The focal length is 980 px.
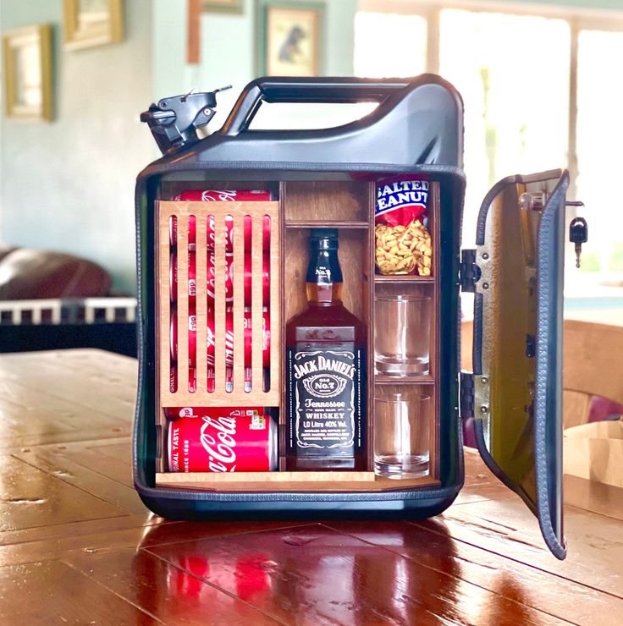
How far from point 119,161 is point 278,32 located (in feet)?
3.22

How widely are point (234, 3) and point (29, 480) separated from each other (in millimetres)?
3969

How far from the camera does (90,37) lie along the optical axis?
15.8 ft

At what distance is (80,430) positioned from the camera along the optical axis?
1.23m

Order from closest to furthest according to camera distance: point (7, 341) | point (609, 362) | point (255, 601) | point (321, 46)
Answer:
point (255, 601), point (609, 362), point (7, 341), point (321, 46)

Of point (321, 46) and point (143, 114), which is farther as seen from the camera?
point (321, 46)

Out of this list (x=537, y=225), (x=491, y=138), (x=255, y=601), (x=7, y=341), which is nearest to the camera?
(x=255, y=601)

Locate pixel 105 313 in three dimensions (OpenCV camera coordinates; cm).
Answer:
(-88, 0, 420)

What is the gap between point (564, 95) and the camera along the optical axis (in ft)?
19.5

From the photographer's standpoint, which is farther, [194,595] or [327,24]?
[327,24]

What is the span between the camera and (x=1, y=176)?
5.95 m

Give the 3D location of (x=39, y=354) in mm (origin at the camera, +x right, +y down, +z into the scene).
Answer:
(-573, 86, 2061)

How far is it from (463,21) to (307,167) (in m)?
5.20

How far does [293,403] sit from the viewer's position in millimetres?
814

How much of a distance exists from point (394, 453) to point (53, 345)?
3160 mm

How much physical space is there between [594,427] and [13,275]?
3828 mm

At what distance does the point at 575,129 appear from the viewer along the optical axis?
6.02 m

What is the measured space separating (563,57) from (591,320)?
4.61 metres

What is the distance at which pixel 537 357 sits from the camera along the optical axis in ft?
2.22

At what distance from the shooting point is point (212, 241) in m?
0.81

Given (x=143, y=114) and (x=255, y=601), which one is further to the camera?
(x=143, y=114)

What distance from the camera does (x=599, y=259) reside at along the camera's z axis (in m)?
6.29

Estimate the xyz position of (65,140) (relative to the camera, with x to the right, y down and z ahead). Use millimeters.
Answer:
(-1296, -908, 5156)
